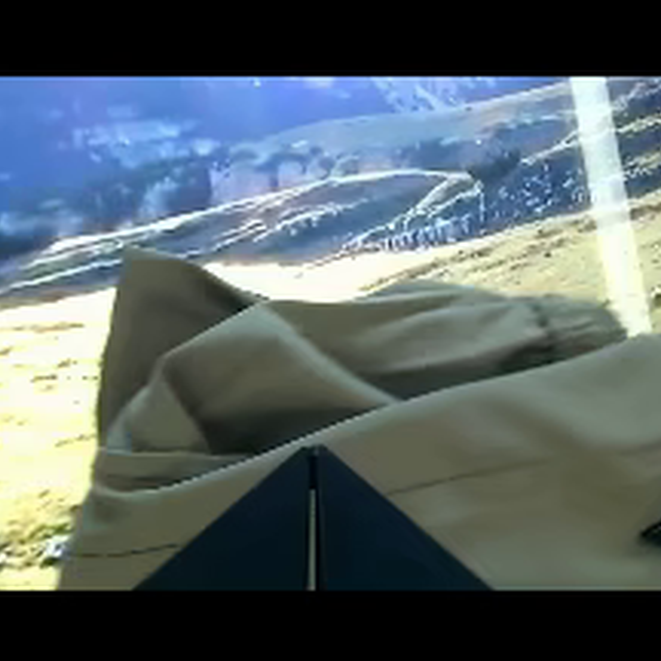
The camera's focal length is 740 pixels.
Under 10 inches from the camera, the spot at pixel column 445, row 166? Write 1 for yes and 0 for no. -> 0
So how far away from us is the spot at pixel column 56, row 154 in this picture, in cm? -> Roughly 39.4 centimeters.
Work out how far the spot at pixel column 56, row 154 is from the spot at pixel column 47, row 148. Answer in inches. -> Looks like 0.2 inches.
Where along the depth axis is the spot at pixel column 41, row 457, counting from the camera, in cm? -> Maybe 37.2 centimeters.
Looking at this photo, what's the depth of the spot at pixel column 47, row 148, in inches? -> The spot at pixel column 47, row 148 sits about 15.5 inches away.
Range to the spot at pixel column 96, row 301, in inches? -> Somewhere near 15.3 inches.
